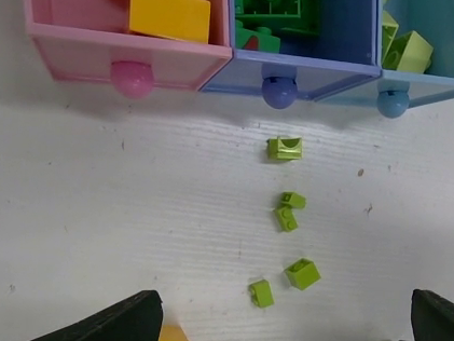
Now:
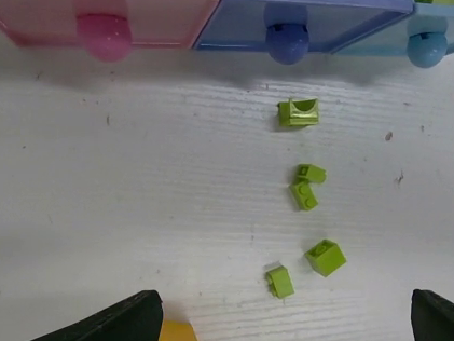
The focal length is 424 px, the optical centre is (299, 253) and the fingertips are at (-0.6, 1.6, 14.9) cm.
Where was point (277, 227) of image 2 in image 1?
[262, 245]
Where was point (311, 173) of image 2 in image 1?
[293, 200]
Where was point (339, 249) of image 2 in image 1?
[314, 267]
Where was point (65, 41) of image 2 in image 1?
[95, 79]
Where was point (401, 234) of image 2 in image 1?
[369, 257]
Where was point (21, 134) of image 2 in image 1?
[48, 152]
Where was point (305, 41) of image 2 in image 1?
[294, 91]
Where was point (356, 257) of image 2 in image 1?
[329, 275]
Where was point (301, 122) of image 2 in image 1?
[286, 156]
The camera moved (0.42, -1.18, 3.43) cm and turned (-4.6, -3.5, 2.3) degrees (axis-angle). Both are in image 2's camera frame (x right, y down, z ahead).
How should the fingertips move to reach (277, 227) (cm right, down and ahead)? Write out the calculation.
In image 1: (262, 245)
Lens distortion: small
With the camera's turn undone = (262, 245) rotated by (4.6, 3.5, -2.3) degrees = (287, 212)
Shift in y = 212 − 227 = -15 px
Pixels from centre = 212 − 253 = -41 px
Depth = (focal length × move down − pixels from centre × move ahead) / shift = (424 × (-1.18) − (-41) × 3.43) / (-15) = (-500.32 − (-140.63)) / (-15) = -359.69 / (-15) = 24.0 cm
Right of the camera = (x − centre x) × depth / focal length = (277 − 299) × 24.0 / 424 = -1.2 cm
Down from the camera = (y − centre y) × depth / focal length = (227 − 253) × 24.0 / 424 = -1.5 cm
Offset = (right, down, depth) − fingertips = (-1.2, -1.5, 24.0) − (-0.6, 1.6, 14.9) = (-0.6, -3.1, 9.1) cm
Between the fingers? no
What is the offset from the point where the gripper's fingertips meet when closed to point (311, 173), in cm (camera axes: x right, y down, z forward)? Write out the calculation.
In image 1: (293, 200)
Lens distortion: small
With the camera's turn undone = (293, 200) rotated by (4.6, 3.5, -2.3) degrees = (316, 165)
Shift in y = 165 − 173 = -8 px, too small to triangulate
Depth ≈ 22.5 cm
Right of the camera = (x − centre x) × depth / focal length = (311 − 299) × 22.5 / 424 = 0.6 cm
Down from the camera = (y − centre y) × depth / focal length = (173 − 253) × 22.5 / 424 = -4.2 cm
Offset = (right, down, depth) − fingertips = (0.6, -4.2, 22.5) − (-0.6, 1.6, 14.9) = (1.2, -5.8, 7.6) cm
Between the fingers? no
